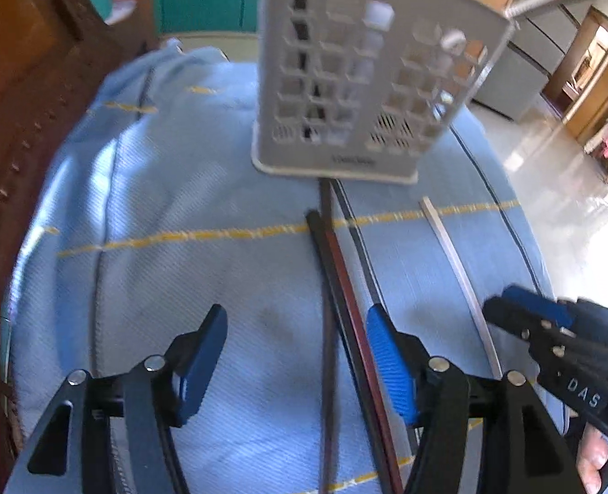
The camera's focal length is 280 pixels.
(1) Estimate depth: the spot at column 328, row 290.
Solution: That's 6.3 inches.
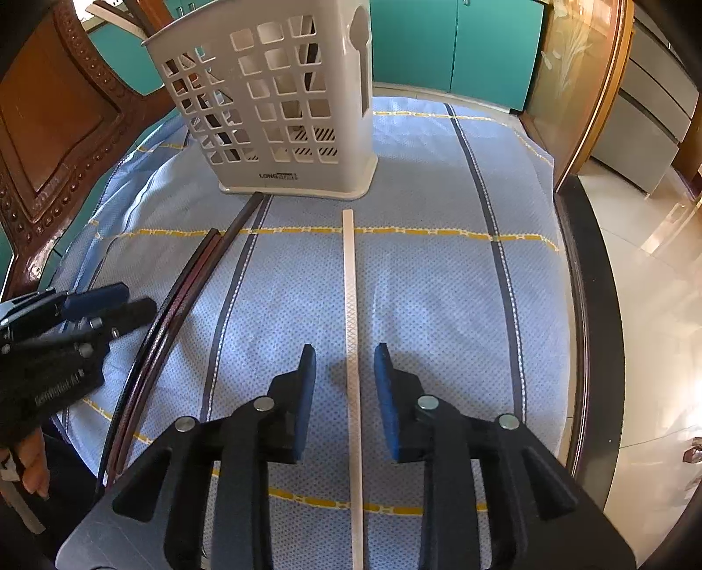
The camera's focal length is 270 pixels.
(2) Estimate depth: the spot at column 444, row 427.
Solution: That's 2.6 inches.
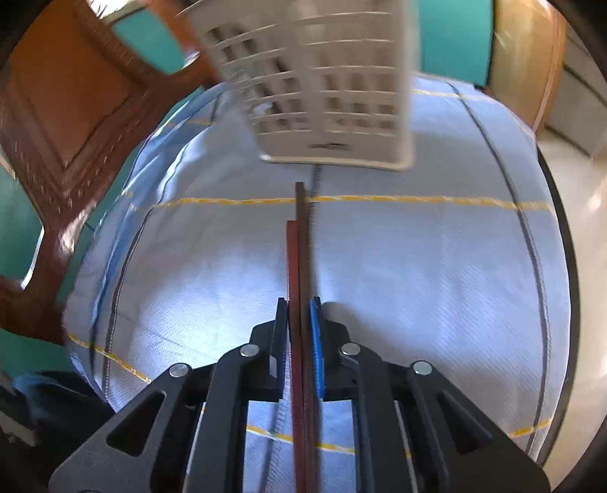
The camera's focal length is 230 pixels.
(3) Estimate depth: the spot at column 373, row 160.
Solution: That's 6.5 inches.
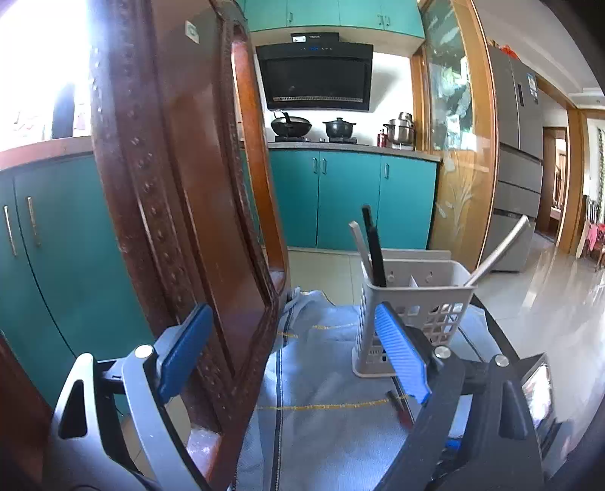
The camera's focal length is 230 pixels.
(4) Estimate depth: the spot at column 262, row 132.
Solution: That's 12.5 inches.
